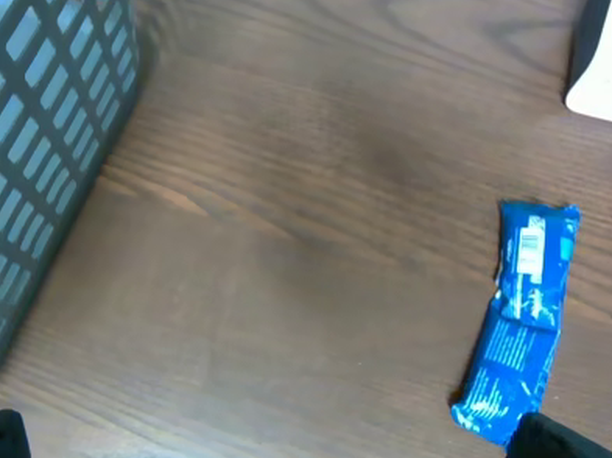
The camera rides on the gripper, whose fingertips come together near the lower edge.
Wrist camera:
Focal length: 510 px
1. My fingers vs the teal packet: how far apart, left to right in inches?
Right: 7.6 inches
2. In gripper-forward terms, how far away is the teal packet from the tips in inches?
About 9.7 inches
